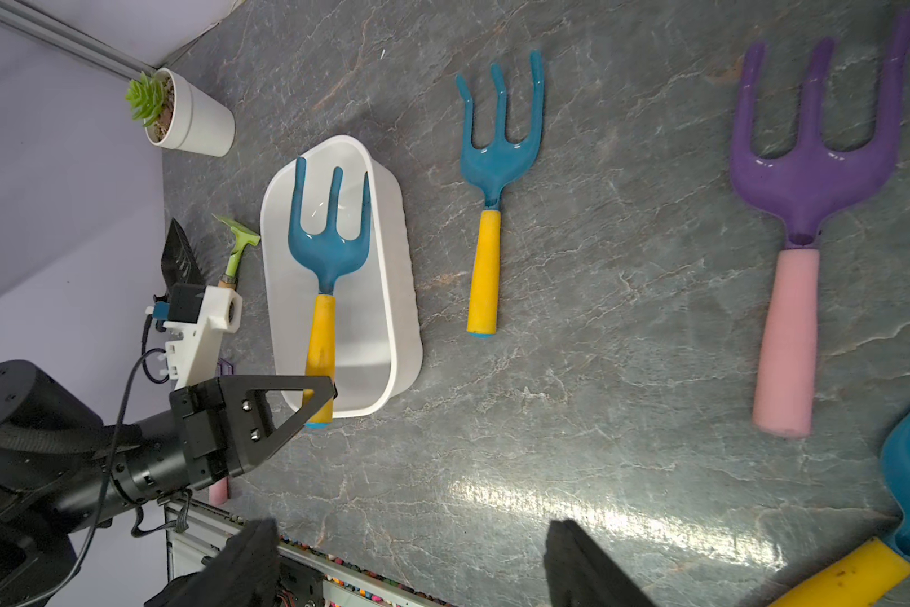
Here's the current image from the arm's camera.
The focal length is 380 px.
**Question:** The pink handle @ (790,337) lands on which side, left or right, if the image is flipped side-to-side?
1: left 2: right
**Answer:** 1

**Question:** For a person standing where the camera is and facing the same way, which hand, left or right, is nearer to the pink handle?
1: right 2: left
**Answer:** 1

